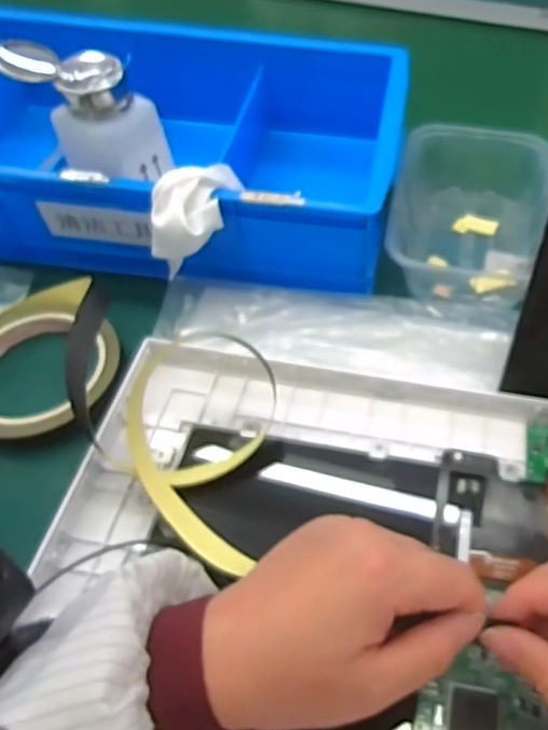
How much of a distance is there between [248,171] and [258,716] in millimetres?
407

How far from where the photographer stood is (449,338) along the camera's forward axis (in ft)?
1.237

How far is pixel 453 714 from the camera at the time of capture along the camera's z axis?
260 millimetres

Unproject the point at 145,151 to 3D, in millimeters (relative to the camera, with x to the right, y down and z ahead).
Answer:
(-78, -138, 403)

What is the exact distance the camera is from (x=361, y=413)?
36.0 centimetres

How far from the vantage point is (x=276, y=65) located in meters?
0.495

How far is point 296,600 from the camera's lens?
0.700ft

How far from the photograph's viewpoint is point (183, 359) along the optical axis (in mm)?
387

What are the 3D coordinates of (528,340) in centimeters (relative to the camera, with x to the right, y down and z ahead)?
(14.3, -1.4, 31.9)

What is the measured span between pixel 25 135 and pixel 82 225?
0.589ft

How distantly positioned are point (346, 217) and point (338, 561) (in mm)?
218

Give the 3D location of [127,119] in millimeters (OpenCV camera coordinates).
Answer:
(-85, -152, 388)

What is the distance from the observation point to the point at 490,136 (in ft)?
1.490

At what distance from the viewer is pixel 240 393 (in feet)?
1.238

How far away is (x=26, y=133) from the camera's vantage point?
0.555 metres
